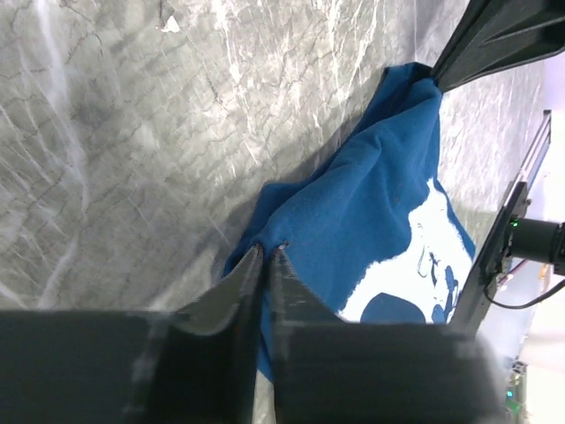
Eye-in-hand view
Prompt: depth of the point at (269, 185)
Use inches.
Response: ~7.4 in.

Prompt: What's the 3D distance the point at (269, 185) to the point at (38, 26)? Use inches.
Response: ~4.5 in.

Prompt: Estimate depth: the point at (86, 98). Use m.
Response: ~0.123 m.

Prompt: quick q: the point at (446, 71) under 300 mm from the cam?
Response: Yep.

